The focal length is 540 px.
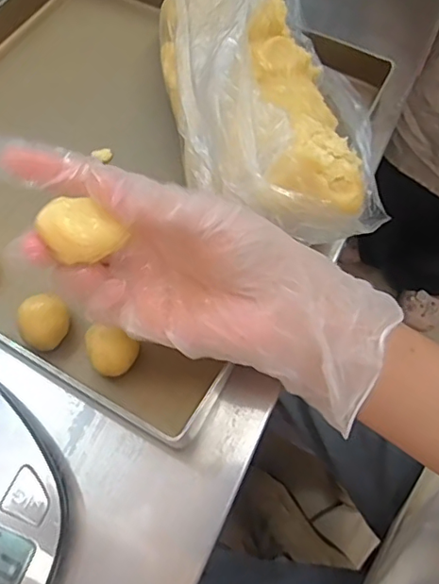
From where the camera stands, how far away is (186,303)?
240mm

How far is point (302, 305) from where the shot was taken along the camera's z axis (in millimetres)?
233

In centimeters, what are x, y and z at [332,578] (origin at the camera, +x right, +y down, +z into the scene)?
(10.5, 26.3, 54.6)

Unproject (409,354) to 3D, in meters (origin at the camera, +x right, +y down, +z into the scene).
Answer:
(0.094, 0.029, 0.276)

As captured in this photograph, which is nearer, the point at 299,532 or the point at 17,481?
the point at 17,481

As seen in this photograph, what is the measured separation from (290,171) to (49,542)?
202 mm

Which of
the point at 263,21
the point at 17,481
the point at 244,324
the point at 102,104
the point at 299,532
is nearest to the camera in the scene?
the point at 244,324

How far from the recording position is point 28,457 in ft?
0.854

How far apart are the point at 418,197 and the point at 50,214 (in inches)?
34.14

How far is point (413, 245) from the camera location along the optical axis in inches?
40.39

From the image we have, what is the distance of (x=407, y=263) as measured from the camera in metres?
1.060

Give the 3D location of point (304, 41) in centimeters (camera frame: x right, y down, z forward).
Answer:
(5.9, -17.3, 35.2)

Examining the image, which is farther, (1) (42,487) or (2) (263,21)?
(2) (263,21)

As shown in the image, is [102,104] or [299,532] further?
[299,532]

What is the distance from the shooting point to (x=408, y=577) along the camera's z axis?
0.395 m

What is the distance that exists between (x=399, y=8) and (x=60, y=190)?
347 mm

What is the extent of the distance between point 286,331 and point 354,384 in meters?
0.040

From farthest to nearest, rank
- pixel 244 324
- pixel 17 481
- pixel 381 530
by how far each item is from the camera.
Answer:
pixel 381 530
pixel 17 481
pixel 244 324

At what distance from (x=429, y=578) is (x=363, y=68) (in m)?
0.343

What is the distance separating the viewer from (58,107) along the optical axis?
375mm

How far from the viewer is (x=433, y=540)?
39.9 cm

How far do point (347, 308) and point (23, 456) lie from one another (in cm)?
16.5

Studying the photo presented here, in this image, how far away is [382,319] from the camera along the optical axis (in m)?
0.252
